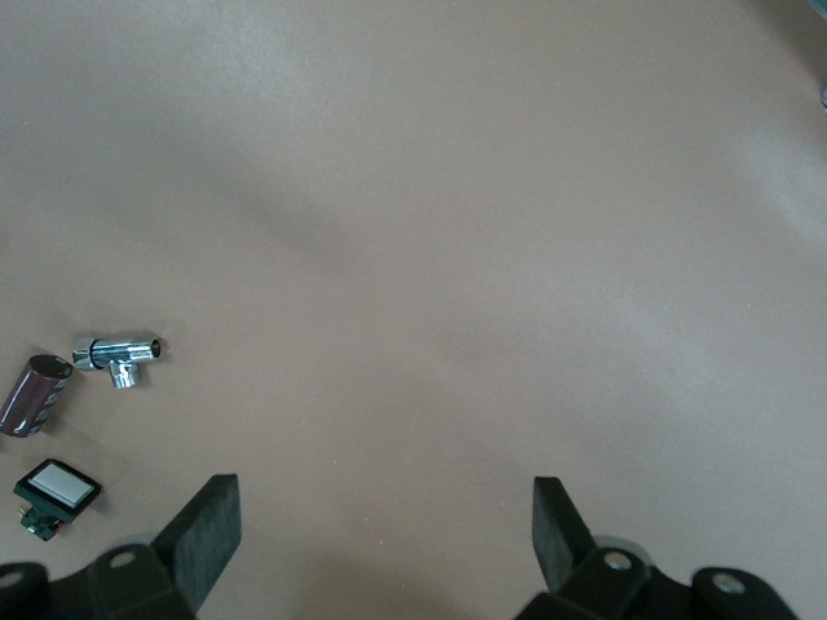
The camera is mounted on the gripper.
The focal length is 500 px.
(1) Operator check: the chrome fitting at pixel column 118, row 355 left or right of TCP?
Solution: I'd say left.
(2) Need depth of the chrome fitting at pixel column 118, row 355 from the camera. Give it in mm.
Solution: It's 377 millimetres away.
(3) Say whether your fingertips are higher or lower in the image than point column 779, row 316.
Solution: In the image, the fingertips appear lower than point column 779, row 316.
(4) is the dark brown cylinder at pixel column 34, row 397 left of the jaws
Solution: Yes.
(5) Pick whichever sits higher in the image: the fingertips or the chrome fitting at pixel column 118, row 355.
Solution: The chrome fitting at pixel column 118, row 355 is higher in the image.
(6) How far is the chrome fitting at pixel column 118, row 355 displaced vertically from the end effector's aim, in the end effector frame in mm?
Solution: Offset is 13 millimetres up.
